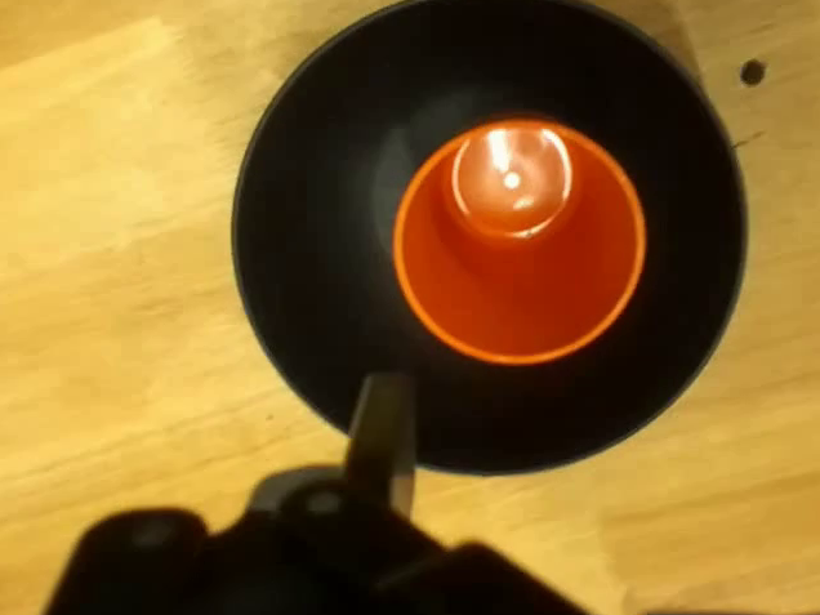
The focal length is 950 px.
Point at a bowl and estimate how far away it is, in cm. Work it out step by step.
Position in the image: (312, 227)
Opposite edges: (258, 125), (723, 331)
Span in pixels = sqrt((723 - 258)^2 + (331 - 125)^2) = 509 px
Actual span: about 17.5 cm
Distance from the camera = focal length * actual span / span in pixels = 950 * 17.5 / 509 = 32.7 cm
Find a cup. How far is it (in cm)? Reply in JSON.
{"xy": [518, 284], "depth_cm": 37.1}
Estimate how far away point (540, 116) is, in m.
0.365
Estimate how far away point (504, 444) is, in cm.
36.8
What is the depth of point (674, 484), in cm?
44.4
